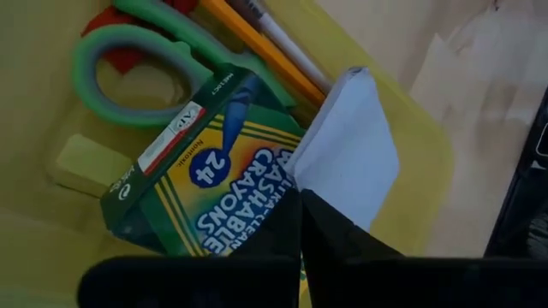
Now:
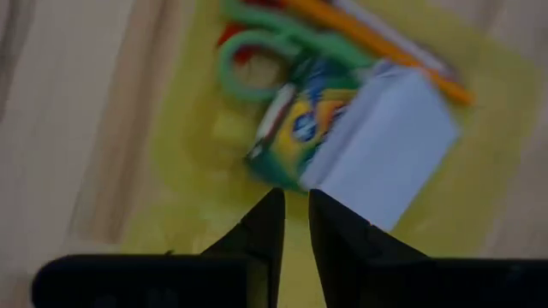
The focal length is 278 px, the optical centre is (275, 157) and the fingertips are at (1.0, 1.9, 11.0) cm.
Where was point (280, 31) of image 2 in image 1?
[179, 37]
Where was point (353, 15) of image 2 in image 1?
[277, 43]
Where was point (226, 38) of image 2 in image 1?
[96, 25]
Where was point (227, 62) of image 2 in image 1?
[88, 61]
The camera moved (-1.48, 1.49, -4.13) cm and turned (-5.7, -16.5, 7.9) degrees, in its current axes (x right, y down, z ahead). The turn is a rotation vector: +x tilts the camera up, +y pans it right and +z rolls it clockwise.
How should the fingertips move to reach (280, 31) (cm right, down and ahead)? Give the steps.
In image 1: (179, 37)
Lens distortion: small
With the camera's turn undone = (179, 37) rotated by (5.7, 16.5, -7.9) degrees = (243, 21)
Disparity in x = 243 - 280 = -37 px
Pixels from centre = 243 - 275 = -32 px
Depth = (focal length * move right - pixels from centre * move ahead) / disparity = (278 * (-1.48) - (-32) * (-4.13)) / (-37) = (-411.44 - 132.16) / (-37) = -543.6 / (-37) = 14.7 cm
Right of the camera = (x - centre x) * depth / focal length = (280 - 275) * 14.7 / 278 = 0.3 cm
Down from the camera = (y - centre y) * depth / focal length = (31 - 157) * 14.7 / 278 = -6.7 cm
Offset = (right, down, depth) - fingertips = (0.3, -6.7, 14.7) - (1.0, 1.9, 11.0) = (-0.7, -8.6, 3.7) cm
Between the fingers? no
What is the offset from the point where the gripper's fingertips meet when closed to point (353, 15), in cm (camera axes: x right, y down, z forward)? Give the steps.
In image 1: (277, 43)
Lens distortion: small
With the camera's turn undone = (277, 43) rotated by (5.7, 16.5, -7.9) degrees = (342, -1)
Disparity in y = -1 - 15 = -16 px
Pixels from centre = -1 - 157 = -158 px
Depth = (focal length * move down - pixels from centre * move ahead) / disparity = (278 * 1.49 - (-158) * (-4.13)) / (-16) = (414.22 - 652.54) / (-16) = -238.32 / (-16) = 14.9 cm
Right of the camera = (x - centre x) * depth / focal length = (353 - 275) * 14.9 / 278 = 4.2 cm
Down from the camera = (y - centre y) * depth / focal length = (15 - 157) * 14.9 / 278 = -7.6 cm
Offset = (right, down, depth) - fingertips = (4.2, -7.6, 14.9) - (1.0, 1.9, 11.0) = (3.2, -9.5, 3.9) cm
Between the fingers? no
